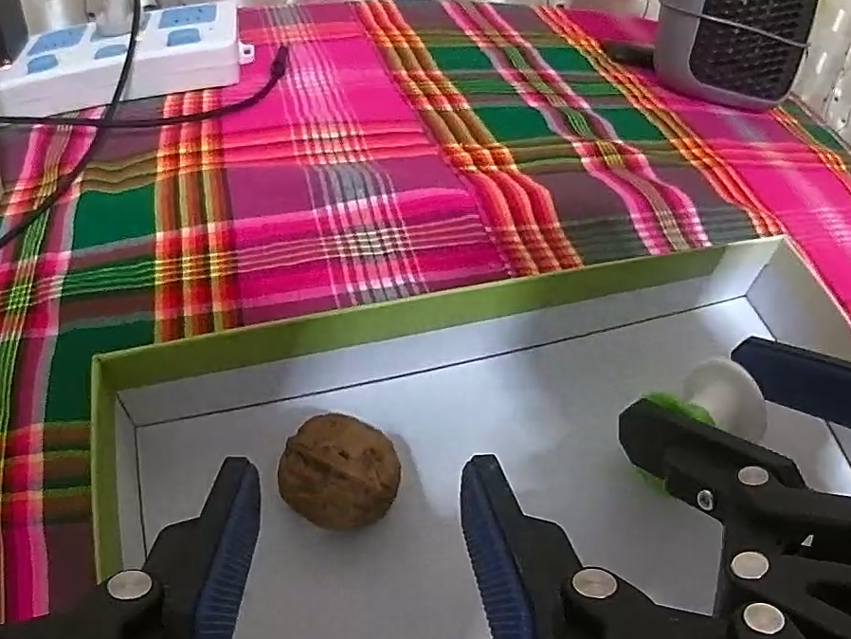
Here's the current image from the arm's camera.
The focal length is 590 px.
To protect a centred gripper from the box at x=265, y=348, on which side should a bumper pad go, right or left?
left
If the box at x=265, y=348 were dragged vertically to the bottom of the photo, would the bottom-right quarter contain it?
no
